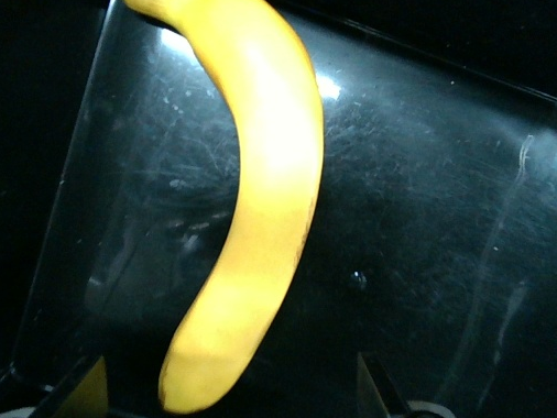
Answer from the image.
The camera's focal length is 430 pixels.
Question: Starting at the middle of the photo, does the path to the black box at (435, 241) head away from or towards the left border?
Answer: Away from

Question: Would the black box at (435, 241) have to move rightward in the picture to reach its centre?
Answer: No

